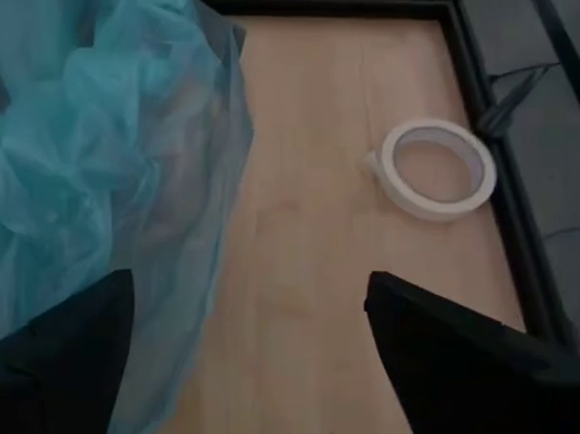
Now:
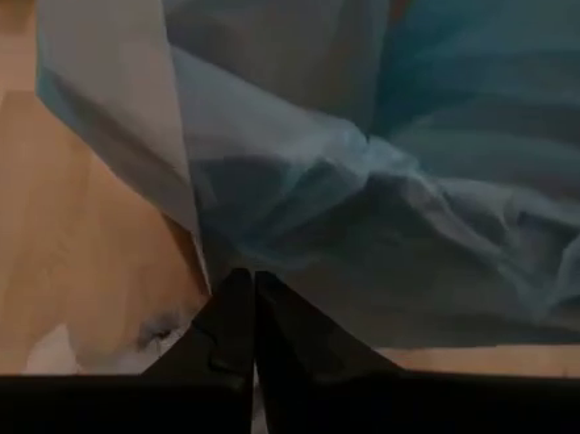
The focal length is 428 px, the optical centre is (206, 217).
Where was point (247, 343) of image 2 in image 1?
on the gripper
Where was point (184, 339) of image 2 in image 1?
on the gripper
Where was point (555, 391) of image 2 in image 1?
on the gripper
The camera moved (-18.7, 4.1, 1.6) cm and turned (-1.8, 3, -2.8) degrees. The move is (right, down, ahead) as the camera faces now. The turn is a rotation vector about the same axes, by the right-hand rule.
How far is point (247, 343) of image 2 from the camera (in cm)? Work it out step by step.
Match in image 1: it moves with the camera, so can't triangulate
Depth ≈ 6.9 cm
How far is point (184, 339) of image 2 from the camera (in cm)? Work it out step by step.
Match in image 1: it moves with the camera, so can't triangulate
Depth ≈ 7.0 cm
